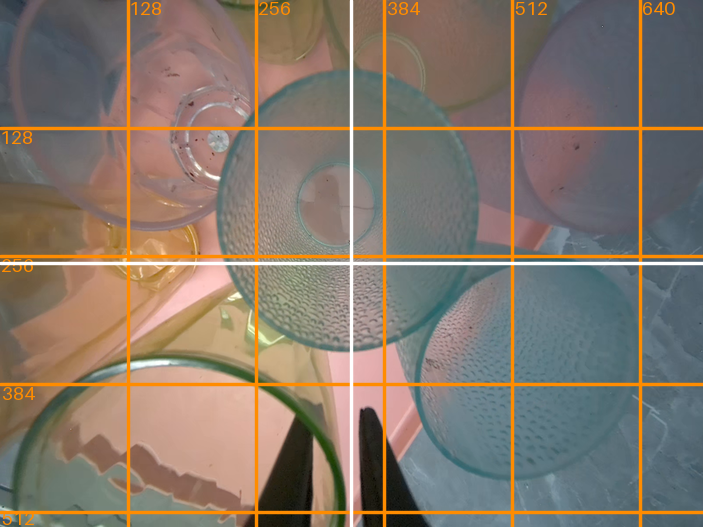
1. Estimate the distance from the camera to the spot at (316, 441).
Approx. 0.082 m
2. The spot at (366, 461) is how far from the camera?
Approx. 0.074 m
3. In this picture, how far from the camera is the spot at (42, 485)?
Approx. 0.076 m
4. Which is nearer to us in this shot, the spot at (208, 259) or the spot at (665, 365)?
The spot at (208, 259)
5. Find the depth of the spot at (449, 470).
Approx. 0.258 m
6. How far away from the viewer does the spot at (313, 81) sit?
Approx. 0.080 m
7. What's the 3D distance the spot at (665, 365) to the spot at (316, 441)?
Approx. 0.318 m
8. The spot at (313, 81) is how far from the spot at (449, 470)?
Approx. 0.291 m
